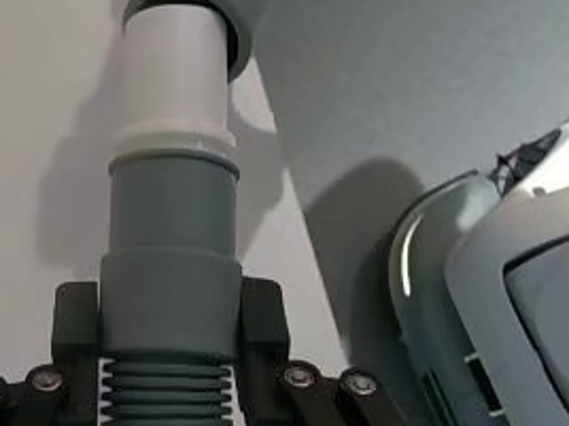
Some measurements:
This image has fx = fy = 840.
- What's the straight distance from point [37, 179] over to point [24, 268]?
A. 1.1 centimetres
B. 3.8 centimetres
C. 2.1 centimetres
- B
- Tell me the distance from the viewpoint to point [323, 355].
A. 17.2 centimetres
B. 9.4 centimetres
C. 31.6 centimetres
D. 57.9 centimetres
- C
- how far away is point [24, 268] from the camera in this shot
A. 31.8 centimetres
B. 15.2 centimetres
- A
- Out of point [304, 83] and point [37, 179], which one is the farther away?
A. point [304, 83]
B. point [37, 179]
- A
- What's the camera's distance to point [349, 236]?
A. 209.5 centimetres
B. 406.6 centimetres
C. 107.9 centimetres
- C
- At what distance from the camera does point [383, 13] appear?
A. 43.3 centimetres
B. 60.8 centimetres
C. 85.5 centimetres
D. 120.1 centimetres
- D
